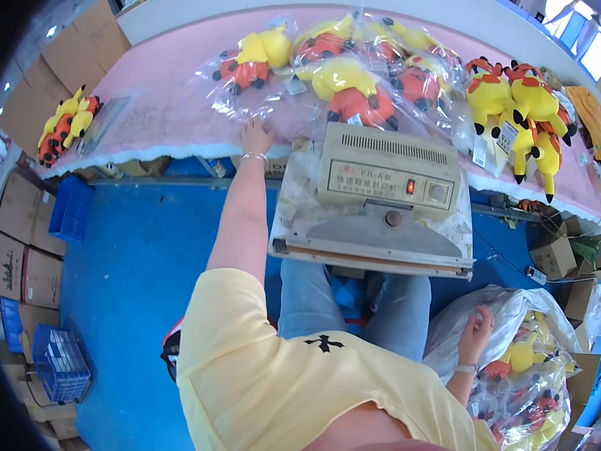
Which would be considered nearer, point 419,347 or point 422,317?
point 419,347

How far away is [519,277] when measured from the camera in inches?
36.19

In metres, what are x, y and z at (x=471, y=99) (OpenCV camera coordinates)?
(0.509, -0.388, 0.479)

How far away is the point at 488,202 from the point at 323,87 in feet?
4.444

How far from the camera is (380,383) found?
20.9 centimetres

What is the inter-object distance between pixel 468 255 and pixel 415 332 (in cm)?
25.4

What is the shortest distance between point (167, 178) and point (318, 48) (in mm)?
1271

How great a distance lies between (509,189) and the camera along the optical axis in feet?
1.700

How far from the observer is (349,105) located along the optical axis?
0.491 m

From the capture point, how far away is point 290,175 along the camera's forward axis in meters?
0.536

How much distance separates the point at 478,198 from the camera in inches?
43.52

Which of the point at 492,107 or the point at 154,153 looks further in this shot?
the point at 154,153

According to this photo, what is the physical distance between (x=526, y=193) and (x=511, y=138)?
0.995 ft

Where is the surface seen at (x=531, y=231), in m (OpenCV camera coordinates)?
(1.541, 0.046, 0.955)

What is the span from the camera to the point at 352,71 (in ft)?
1.522

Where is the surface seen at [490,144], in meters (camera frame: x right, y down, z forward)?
(0.547, -0.240, 0.473)

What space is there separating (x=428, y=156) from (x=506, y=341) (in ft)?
2.410

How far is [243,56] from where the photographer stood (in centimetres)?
54.7

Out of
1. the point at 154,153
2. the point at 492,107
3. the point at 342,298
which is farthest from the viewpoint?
the point at 342,298

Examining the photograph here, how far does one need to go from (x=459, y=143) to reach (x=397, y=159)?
0.273 m

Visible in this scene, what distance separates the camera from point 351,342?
28.2 cm

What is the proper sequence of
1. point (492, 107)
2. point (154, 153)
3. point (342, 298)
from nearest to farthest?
1. point (492, 107)
2. point (154, 153)
3. point (342, 298)
